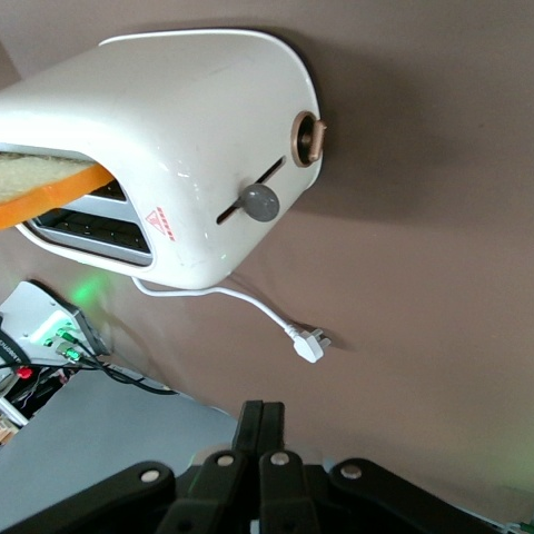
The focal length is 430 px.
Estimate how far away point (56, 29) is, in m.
0.412
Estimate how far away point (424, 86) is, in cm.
29.0
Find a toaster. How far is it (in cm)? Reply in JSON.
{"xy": [201, 119], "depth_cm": 23.7}
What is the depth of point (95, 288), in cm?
77.4
